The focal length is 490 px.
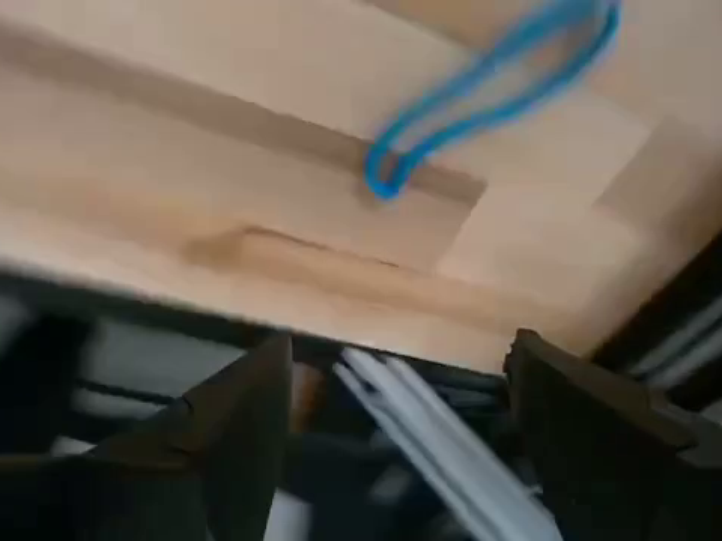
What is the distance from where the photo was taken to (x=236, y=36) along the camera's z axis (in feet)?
0.435

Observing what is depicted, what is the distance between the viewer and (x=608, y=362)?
22.7 cm

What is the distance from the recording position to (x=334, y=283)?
0.197 meters

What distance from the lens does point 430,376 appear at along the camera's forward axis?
23.4 cm

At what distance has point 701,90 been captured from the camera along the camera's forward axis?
0.468 ft

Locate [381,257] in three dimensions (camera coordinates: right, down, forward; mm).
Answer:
(8, -5, 187)

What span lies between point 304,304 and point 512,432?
0.407 ft

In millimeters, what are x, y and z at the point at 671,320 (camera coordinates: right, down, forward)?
(132, 21, 207)

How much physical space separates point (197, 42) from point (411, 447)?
180 mm

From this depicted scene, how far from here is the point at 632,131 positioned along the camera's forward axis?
15.2 centimetres

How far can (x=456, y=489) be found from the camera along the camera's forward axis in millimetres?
215

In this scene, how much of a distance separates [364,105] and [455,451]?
0.522ft

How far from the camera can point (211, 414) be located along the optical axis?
6.9 cm

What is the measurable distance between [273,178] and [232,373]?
93 mm

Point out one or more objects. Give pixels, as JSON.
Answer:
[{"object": "loose blue rubber band", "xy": [494, 90]}]

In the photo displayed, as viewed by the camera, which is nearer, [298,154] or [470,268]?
[298,154]

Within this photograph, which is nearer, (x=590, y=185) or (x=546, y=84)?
(x=546, y=84)

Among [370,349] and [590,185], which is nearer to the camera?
[590,185]
